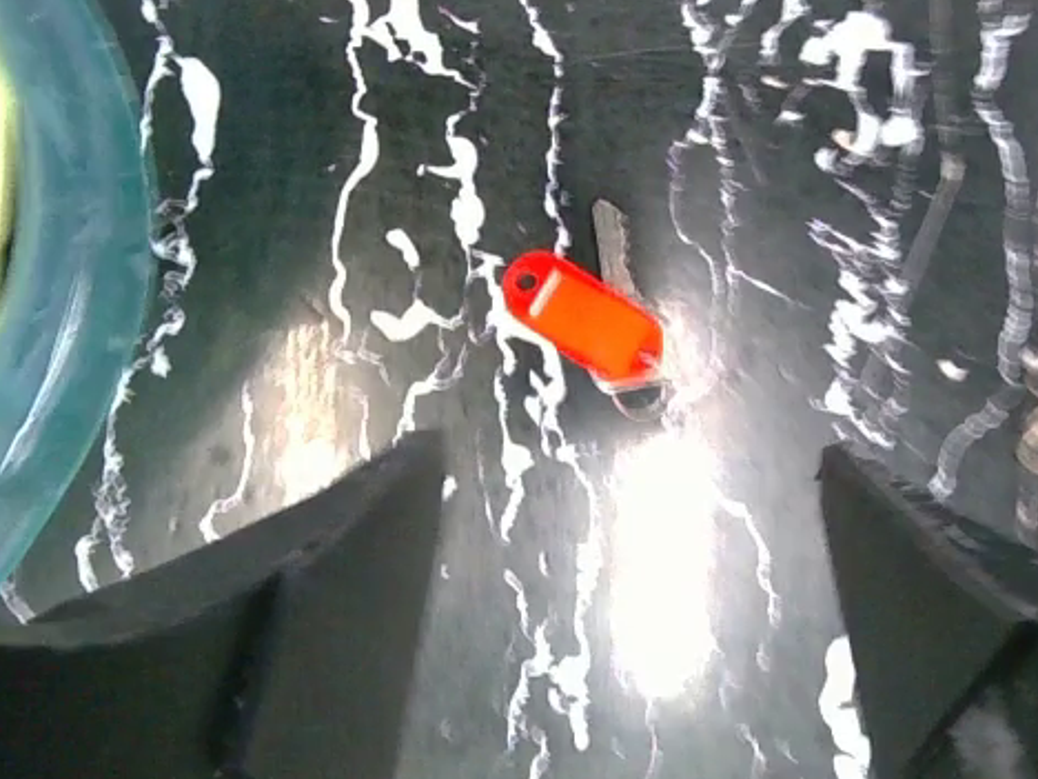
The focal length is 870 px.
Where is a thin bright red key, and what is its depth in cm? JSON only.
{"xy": [608, 334], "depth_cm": 24.4}
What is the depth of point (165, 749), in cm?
6.6
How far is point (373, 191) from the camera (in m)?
0.237
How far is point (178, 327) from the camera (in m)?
0.234
